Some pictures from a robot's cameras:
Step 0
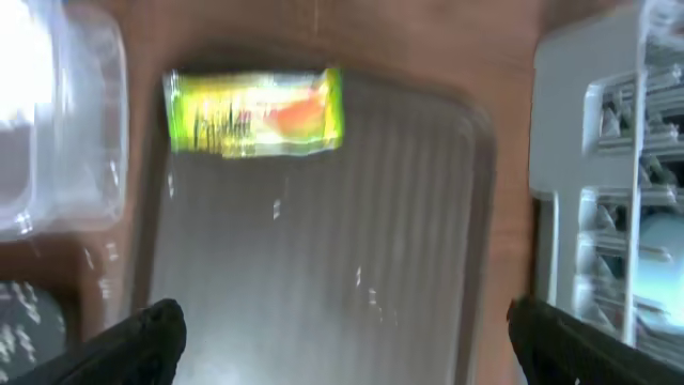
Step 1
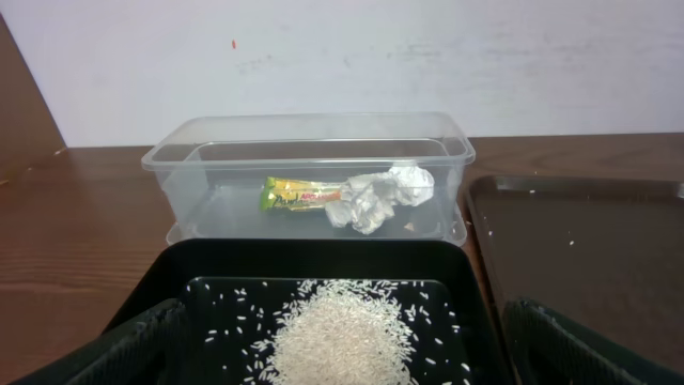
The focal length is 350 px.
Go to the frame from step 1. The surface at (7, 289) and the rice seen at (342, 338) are thirty-four centimetres apart.
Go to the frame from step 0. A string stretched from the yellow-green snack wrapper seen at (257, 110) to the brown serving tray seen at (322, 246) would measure twelve centimetres.
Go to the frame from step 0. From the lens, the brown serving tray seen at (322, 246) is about thirty centimetres away.
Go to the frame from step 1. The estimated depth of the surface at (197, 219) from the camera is thirty-eight centimetres.
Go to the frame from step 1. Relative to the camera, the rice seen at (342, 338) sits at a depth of twenty-seven centimetres.
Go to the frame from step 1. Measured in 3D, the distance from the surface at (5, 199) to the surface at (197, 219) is thirty-five centimetres.
